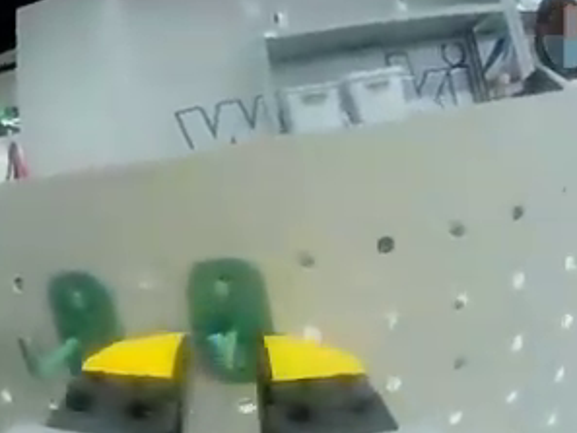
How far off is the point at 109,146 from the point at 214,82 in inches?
31.75

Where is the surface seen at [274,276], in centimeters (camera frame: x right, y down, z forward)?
(-0.4, 1.9, 12.8)

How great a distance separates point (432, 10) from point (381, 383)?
2308mm

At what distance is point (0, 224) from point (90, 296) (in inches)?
1.71

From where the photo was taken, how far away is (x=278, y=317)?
130 millimetres

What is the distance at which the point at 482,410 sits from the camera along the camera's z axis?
13.9 centimetres

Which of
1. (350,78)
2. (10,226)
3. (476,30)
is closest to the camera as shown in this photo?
(10,226)

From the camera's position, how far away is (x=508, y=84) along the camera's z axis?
7.329 feet

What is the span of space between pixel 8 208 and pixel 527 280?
7.45 inches

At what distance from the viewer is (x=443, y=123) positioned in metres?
0.127

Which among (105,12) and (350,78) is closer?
(350,78)

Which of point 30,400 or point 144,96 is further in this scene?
point 144,96

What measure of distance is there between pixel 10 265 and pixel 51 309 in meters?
0.023

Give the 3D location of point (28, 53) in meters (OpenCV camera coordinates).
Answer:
(-1.830, -1.114, 2.318)

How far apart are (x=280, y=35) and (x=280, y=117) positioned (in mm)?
423

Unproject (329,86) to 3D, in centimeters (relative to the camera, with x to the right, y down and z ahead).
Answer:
(21.7, -64.5, 199.8)

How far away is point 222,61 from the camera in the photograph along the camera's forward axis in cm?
254.5

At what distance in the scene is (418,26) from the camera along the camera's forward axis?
2149mm

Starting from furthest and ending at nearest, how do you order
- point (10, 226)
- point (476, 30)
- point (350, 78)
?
point (476, 30)
point (350, 78)
point (10, 226)

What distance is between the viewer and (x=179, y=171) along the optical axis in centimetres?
12.4

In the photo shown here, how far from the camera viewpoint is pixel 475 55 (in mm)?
2551

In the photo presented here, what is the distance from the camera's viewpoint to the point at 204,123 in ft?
8.456

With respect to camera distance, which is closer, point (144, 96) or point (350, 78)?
point (350, 78)
